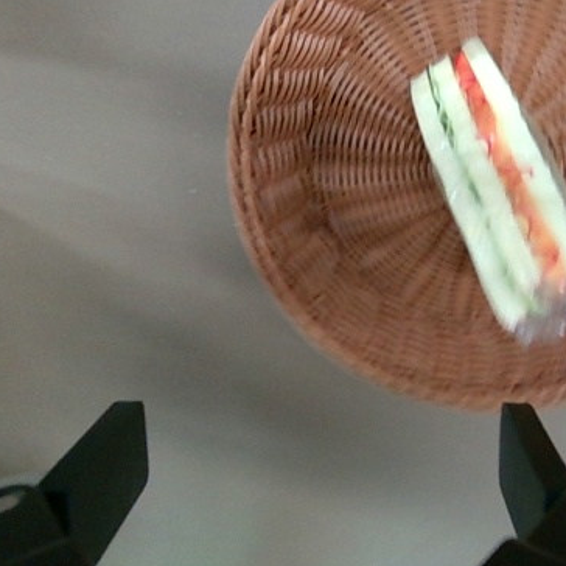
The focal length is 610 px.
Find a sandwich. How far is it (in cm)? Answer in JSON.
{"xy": [501, 202], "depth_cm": 27.8}
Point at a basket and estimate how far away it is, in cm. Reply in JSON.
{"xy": [324, 241], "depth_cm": 39.2}
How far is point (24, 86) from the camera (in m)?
0.40
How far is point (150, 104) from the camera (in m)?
0.39
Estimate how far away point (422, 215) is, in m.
0.38
